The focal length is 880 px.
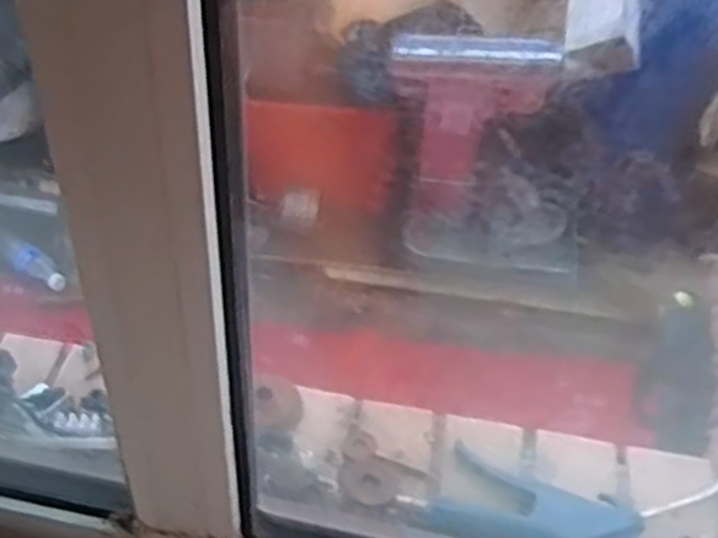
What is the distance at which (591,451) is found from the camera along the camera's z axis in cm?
73.2

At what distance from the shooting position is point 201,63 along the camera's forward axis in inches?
13.26

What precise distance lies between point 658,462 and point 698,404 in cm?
40.1

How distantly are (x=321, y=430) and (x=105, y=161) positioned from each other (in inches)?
15.93

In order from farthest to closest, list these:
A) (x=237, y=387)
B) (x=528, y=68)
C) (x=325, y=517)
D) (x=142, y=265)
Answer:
(x=528, y=68) > (x=325, y=517) > (x=237, y=387) > (x=142, y=265)

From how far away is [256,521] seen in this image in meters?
0.621

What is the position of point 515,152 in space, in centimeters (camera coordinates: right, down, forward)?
(27.0, -20.8, 166.7)

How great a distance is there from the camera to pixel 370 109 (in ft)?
5.509

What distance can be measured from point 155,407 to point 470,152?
1.241 metres

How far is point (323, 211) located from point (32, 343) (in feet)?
3.274

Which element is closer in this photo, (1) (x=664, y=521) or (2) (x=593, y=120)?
(1) (x=664, y=521)

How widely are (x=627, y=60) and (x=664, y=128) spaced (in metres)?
0.148

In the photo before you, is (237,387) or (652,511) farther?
(652,511)

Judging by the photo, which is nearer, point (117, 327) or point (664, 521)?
point (117, 327)

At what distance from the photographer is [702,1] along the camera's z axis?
5.142 ft

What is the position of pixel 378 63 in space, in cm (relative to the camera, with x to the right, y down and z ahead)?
(2.8, -37.7, 165.5)

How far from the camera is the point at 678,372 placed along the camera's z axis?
44.55 inches

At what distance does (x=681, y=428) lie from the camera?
110.6cm

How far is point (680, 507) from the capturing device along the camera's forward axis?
0.698 m

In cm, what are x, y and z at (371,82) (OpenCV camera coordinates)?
(1.7, -34.5, 167.1)

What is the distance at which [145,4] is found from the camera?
31.3 centimetres

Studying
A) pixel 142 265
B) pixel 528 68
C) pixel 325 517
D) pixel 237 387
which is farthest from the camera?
pixel 528 68

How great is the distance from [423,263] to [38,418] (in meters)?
1.109
